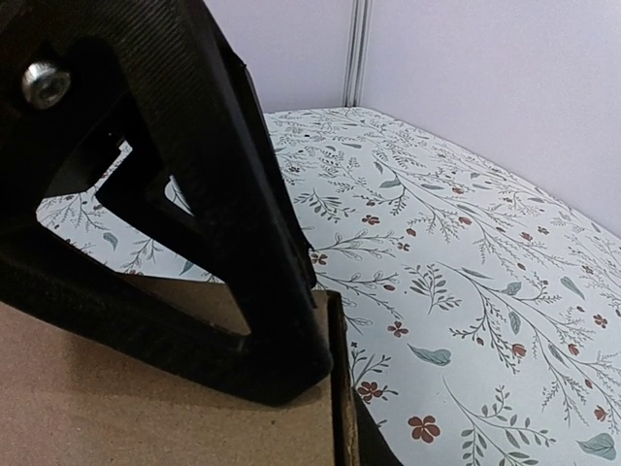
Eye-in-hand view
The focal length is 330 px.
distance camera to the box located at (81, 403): 4.6cm
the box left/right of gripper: left
